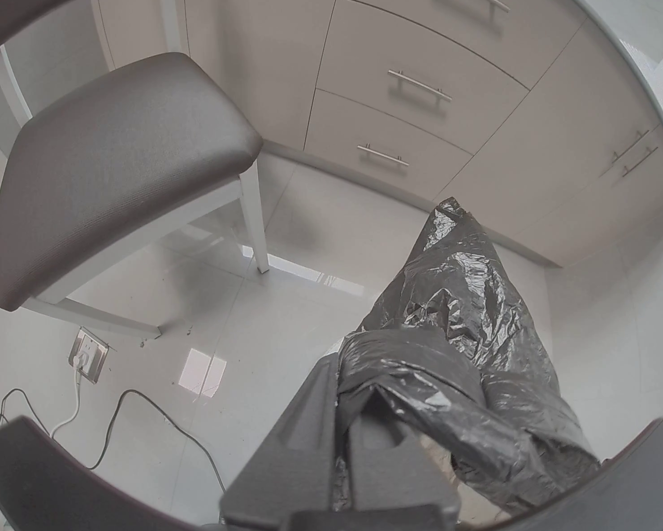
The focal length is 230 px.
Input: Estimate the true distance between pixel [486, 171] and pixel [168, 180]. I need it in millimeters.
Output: 714
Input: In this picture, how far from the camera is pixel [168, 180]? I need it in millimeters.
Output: 184
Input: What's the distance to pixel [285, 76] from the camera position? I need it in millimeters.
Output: 450
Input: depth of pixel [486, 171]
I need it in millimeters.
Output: 537
